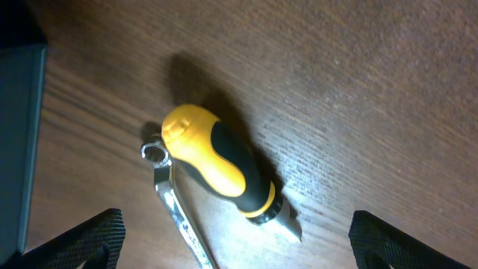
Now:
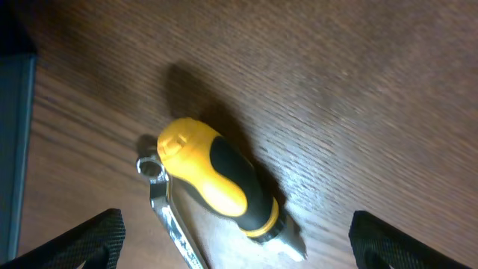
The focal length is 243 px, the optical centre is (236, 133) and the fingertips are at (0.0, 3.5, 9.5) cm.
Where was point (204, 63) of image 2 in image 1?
[205, 53]
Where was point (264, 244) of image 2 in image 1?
[261, 225]
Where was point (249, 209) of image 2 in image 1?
[248, 191]
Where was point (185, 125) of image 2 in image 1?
[188, 110]
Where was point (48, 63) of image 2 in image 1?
[58, 54]
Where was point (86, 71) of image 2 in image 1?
[93, 61]
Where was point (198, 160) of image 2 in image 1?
[200, 143]
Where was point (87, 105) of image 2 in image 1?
[93, 94]
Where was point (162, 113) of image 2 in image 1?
[165, 102]
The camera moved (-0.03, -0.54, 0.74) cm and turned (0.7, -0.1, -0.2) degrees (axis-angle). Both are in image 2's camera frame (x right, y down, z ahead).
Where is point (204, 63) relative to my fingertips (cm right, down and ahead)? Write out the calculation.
Same point in image 1: (205, 53)
Lens distortion: small
With the camera's turn undone = (205, 53) rotated by (-0.7, 0.1, 0.2) degrees = (206, 56)
Disparity in y = 56 - 63 = -7 px, too small to triangulate
Depth by eye: about 10.6 cm
Right of the camera = (x - centre x) * depth / focal length = (204 - 236) * 10.6 / 243 = -1.4 cm
Down from the camera = (y - centre y) * depth / focal length = (63 - 133) * 10.6 / 243 = -3.1 cm
From the fingertips = (right, down, depth) - fingertips = (-1.4, -3.1, 10.6) - (0.0, 3.5, 9.5) = (-1.4, -6.6, 1.1) cm
Between the fingers? no
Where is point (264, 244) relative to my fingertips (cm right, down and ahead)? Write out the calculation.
Same point in image 1: (261, 225)
Lens distortion: small
With the camera's turn undone = (261, 225) rotated by (-0.7, 0.1, 0.2) degrees = (261, 229)
Disparity in y = 229 - 244 = -15 px
Pixels from centre = 229 - 133 = 96 px
Depth = (focal length * move down - pixels from centre * move ahead) / disparity = (243 * (-0.54) - 96 * 0.74) / (-15) = (-131.22 - 71.04) / (-15) = -202.26 / (-15) = 13.5 cm
Right of the camera = (x - centre x) * depth / focal length = (264 - 236) * 13.5 / 243 = 1.6 cm
Down from the camera = (y - centre y) * depth / focal length = (244 - 133) * 13.5 / 243 = 6.2 cm
From the fingertips = (right, down, depth) - fingertips = (1.6, 6.2, 13.5) - (0.0, 3.5, 9.5) = (1.6, 2.7, 4.0) cm
Between the fingers? no
